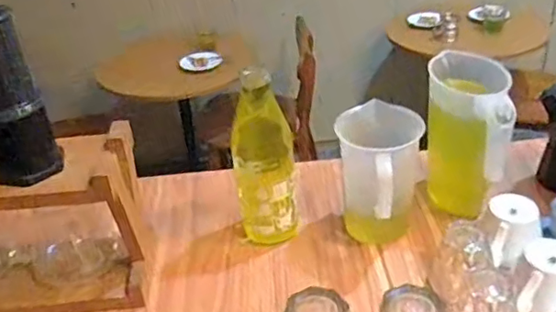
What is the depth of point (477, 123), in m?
0.791
